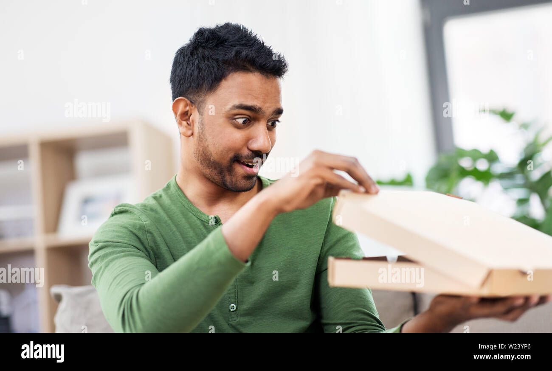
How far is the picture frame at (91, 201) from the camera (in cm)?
234.8
